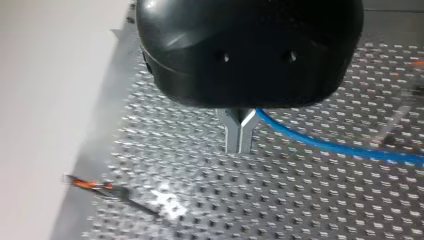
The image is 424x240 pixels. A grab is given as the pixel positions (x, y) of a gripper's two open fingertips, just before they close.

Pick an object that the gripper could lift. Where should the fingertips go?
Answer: [[382, 114], [405, 128]]

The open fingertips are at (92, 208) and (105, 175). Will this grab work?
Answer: Yes

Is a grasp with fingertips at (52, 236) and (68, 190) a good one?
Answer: No

